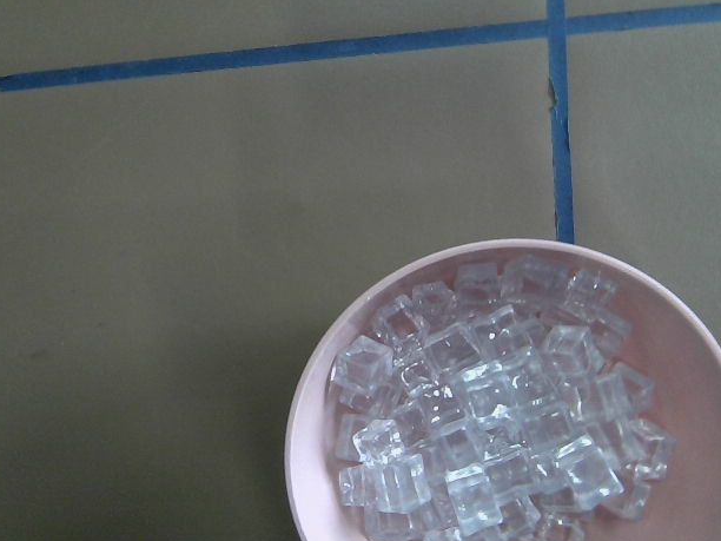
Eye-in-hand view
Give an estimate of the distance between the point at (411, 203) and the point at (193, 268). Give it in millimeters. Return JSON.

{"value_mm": 141}

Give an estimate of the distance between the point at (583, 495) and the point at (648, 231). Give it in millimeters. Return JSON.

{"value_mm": 159}

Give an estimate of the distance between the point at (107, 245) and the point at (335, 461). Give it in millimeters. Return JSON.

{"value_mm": 195}

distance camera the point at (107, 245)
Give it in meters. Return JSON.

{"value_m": 0.345}

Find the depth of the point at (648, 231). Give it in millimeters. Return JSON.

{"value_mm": 319}

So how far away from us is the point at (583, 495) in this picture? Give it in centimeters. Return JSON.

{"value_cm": 24.9}

